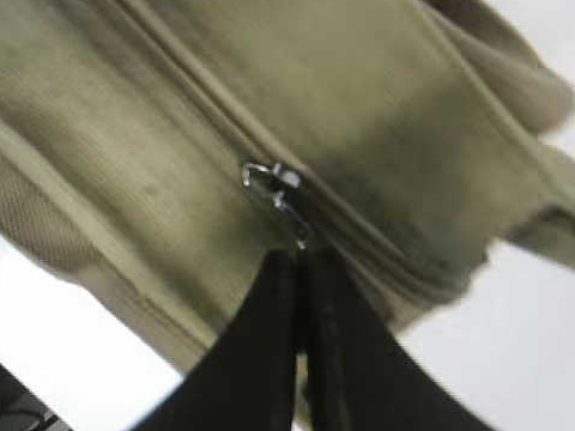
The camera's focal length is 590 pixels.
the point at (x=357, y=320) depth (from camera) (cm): 9.2
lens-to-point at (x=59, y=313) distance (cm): 33.3
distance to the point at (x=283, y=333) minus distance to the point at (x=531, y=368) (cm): -26.8
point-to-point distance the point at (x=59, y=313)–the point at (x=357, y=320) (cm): 27.9
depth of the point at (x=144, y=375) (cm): 34.5
